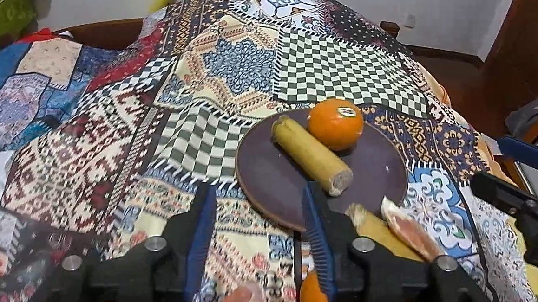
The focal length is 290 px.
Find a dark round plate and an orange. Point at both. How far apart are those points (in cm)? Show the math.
Dark round plate: at (272, 180), depth: about 29.1 cm
Orange: at (336, 121), depth: about 31.2 cm
Difference in the image plane: about 9.4 cm
Depth difference = 31.2 - 29.1 = 2.1 cm
Straight-line distance = sqrt(difference in the image plane^2 + depth difference^2) = sqrt(9.4^2 + 2.1^2) = 9.6 cm
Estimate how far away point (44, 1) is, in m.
1.136
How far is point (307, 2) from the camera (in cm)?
60.5
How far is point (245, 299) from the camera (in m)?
0.189
